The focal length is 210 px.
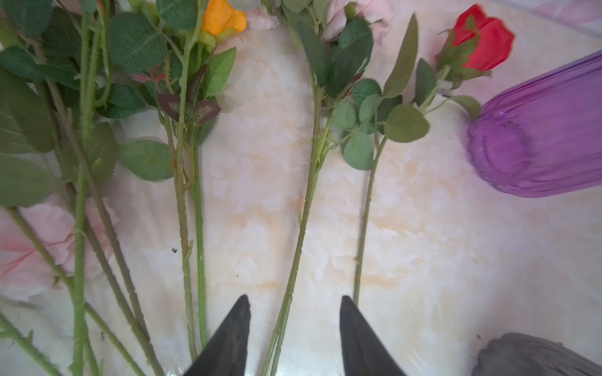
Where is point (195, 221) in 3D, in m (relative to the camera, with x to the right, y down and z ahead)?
(-0.085, 0.028, 0.183)

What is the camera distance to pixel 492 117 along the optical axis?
0.201 meters

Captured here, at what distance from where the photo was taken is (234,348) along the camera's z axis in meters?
0.071

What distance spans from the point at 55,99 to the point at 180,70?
0.083m

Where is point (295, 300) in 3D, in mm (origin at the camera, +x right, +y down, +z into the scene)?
(2, 92, 184)

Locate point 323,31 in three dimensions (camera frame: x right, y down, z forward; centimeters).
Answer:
(2.9, -14.0, 20.1)

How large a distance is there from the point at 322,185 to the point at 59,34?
227 mm

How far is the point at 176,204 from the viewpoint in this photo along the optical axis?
0.603 feet

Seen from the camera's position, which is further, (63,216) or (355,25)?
(355,25)

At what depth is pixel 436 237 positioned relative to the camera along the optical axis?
0.211 metres

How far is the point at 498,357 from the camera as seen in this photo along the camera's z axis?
18.2 cm

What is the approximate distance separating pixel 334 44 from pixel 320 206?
0.151m

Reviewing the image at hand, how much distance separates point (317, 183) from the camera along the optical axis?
20.4 cm

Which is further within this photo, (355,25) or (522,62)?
(522,62)

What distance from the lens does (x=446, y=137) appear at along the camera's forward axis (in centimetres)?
23.1

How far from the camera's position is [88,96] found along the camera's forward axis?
6.06 inches

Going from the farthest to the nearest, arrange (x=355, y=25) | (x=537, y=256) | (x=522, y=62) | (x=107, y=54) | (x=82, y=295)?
1. (x=522, y=62)
2. (x=537, y=256)
3. (x=355, y=25)
4. (x=107, y=54)
5. (x=82, y=295)

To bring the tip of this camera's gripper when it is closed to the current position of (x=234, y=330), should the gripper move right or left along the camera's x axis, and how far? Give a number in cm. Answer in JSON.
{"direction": "left", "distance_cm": 1.9}

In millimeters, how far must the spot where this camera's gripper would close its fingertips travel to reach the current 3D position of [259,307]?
100

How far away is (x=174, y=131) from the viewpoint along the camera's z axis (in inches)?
7.12

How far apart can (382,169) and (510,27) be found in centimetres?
26.5

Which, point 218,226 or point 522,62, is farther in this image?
point 522,62

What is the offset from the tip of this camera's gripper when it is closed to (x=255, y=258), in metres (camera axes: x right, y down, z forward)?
(-0.032, 0.007, 0.091)

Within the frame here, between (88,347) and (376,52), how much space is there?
356 mm

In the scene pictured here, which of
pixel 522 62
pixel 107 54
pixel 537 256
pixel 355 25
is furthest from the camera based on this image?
pixel 522 62

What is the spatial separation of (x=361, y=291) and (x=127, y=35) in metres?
0.252

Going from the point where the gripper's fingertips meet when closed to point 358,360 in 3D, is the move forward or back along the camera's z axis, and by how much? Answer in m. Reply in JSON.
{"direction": "back", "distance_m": 0.026}
